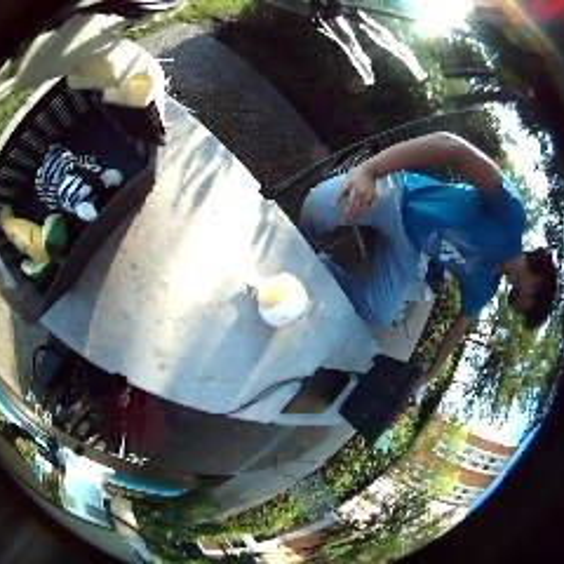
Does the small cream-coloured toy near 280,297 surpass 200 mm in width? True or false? false
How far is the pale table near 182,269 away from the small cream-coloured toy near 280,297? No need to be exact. 216 mm
